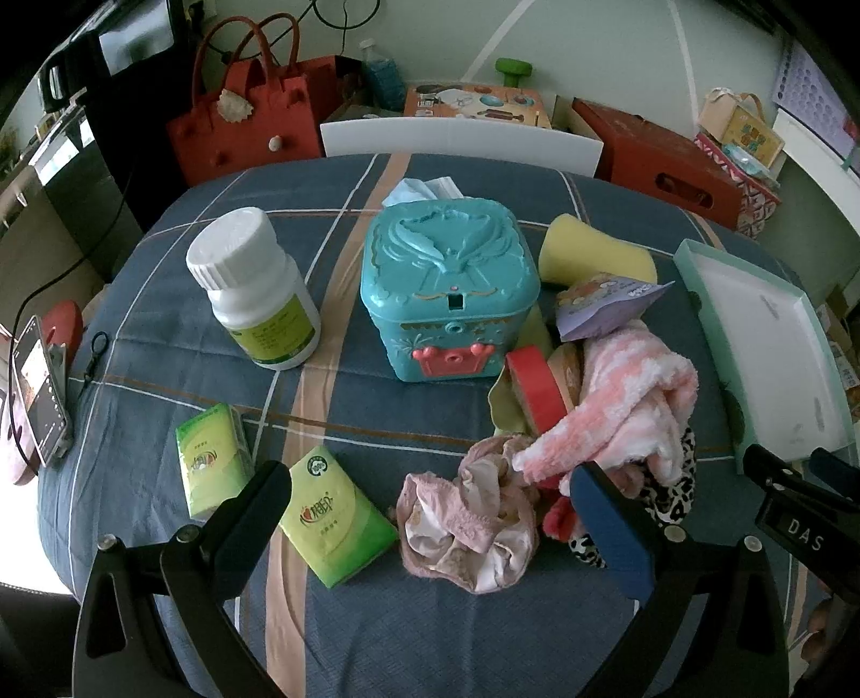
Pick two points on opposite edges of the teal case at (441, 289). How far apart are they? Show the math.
Real size ≈ 7.7 cm
Edges: (361, 295), (539, 282)
Size in pixels = √((539 − 361)² + (295 − 282)²) = 178 px
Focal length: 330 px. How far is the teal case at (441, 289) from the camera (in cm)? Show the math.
Distance from the camera = focal length × real size / size in pixels = 330 × 7.7 / 178 = 14.3 cm
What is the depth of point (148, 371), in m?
0.20
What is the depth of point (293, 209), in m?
0.29
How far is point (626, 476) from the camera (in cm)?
11.3
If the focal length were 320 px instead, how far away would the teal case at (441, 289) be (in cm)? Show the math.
Distance from the camera = focal length × real size / size in pixels = 320 × 7.7 / 178 = 13.8 cm
